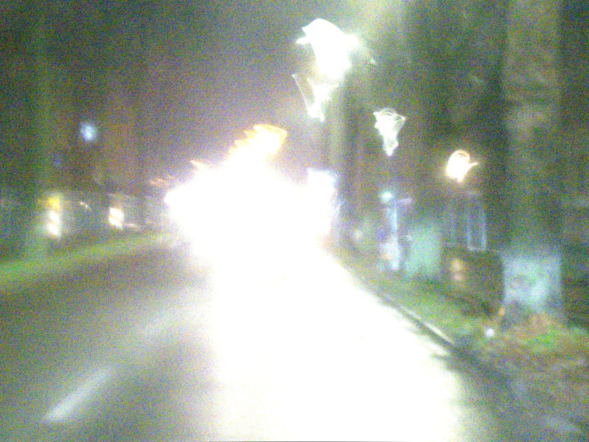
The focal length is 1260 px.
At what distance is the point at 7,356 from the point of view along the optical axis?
12.4m

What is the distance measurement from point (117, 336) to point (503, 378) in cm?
472

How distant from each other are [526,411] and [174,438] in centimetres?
295

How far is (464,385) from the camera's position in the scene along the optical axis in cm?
1085

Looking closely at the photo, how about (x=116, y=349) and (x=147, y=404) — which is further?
(x=116, y=349)

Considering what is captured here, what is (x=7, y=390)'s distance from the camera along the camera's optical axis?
1014 cm

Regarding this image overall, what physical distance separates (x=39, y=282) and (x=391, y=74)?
15.5 m

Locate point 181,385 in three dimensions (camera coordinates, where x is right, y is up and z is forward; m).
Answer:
(-0.92, -1.33, 10.31)

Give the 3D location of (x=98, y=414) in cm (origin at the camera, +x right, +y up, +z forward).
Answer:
(-139, -136, 895)

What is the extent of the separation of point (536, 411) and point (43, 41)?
22.4 metres

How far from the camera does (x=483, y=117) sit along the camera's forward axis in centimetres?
2288

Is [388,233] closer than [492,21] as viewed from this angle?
No

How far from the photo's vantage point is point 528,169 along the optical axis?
44.1 ft

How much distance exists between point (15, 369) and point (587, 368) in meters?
4.98

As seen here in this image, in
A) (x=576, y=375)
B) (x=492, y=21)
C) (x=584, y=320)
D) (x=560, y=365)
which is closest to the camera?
(x=576, y=375)

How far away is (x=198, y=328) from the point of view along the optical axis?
1592cm

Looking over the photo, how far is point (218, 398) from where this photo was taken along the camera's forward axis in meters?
9.83

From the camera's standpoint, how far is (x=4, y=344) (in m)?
13.5

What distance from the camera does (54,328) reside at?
51.0ft

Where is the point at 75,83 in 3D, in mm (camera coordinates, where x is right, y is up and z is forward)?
(-5185, 3223, 29809)

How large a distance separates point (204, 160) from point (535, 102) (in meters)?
57.8

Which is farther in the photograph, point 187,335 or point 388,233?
point 388,233

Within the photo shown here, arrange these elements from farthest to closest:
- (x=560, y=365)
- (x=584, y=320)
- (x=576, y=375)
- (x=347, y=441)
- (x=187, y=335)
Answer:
(x=187, y=335)
(x=584, y=320)
(x=560, y=365)
(x=576, y=375)
(x=347, y=441)
